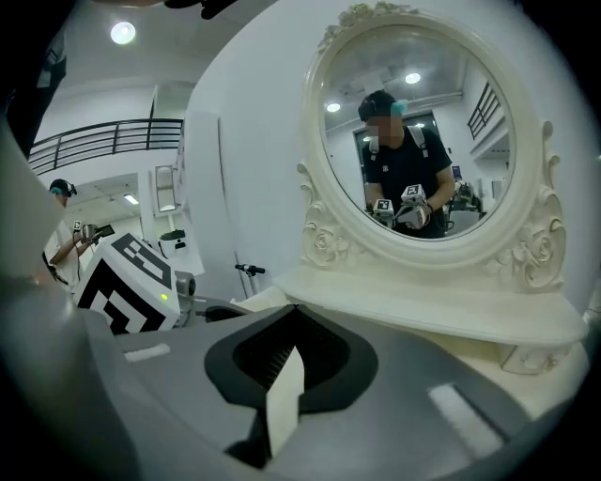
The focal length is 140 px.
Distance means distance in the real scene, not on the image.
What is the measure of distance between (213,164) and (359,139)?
961 millimetres

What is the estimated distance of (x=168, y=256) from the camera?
174.7 cm

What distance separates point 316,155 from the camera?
13.33 inches

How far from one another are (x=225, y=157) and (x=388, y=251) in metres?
1.038

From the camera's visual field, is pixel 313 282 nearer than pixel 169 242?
Yes

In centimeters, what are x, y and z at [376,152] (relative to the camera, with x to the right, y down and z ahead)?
(18.2, -20.1, 28.4)

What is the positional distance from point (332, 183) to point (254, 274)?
654 mm

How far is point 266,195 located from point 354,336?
616 millimetres

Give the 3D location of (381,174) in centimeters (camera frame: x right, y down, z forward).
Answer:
(19.4, -14.8, 29.1)

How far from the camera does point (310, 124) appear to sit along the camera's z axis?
13.11 inches

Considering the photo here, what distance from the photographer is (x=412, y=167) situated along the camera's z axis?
0.801ft

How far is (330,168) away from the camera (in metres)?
0.346

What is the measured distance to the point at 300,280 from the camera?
38.7cm

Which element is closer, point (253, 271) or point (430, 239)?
point (430, 239)

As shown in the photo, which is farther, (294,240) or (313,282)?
(294,240)

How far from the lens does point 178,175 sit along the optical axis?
3.626 ft

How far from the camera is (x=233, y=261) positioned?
978 millimetres

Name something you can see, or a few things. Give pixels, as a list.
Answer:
- round mirror (428, 131)
- low shelf (441, 316)
